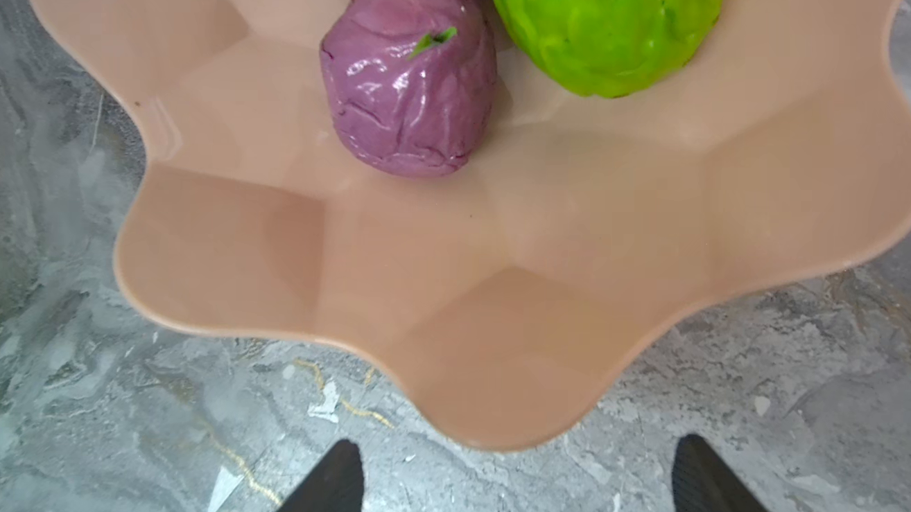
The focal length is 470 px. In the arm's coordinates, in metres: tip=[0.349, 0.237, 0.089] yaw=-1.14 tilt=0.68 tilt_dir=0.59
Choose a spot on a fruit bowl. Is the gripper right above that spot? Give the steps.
Fruit bowl: pixel (501, 280)
Spot straight below the gripper: (509, 459)
Offset right in the picture ≈ -0.007 m
Offset up in the picture ≈ 0.035 m
Picture right, in the arm's axes = (cos(yaw), sin(yaw)) = (cos(-1.14), sin(-1.14)) = (0.418, -0.909)
Picture up, in the arm's axes = (-sin(yaw), cos(yaw)) = (0.909, 0.418)
Move = offset right * picture right + offset up * picture up = -0.007 * (0.418, -0.909) + 0.035 * (0.909, 0.418) = (0.029, 0.021) m
New position = tip + move = (0.349, 0.237) + (0.029, 0.021) = (0.378, 0.258) m
Length of the move = sqrt(0.029^2 + 0.021^2) = 0.036 m
Lined up (within 0.02 m)? 0.036 >= 0.02, so no
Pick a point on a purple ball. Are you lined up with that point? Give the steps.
Purple ball: pixel (409, 46)
Spot straight below the gripper: (509, 459)
Offset right in the picture ≈ -0.028 m
Offset up in the picture ≈ 0.093 m
Picture right, in the arm's axes = (cos(yaw), sin(yaw)) = (cos(-1.14), sin(-1.14)) = (0.418, -0.909)
Picture up, in the arm's axes = (-sin(yaw), cos(yaw)) = (0.909, 0.418)
Move = offset right * picture right + offset up * picture up = -0.028 * (0.418, -0.909) + 0.093 * (0.909, 0.418) = (0.073, 0.064) m
New position = tip + move = (0.349, 0.237) + (0.073, 0.064) = (0.422, 0.301) m
Length of the move = sqrt(0.073^2 + 0.064^2) = 0.097 m
Lined up (within 0.02 m)? 0.097 >= 0.02, so no
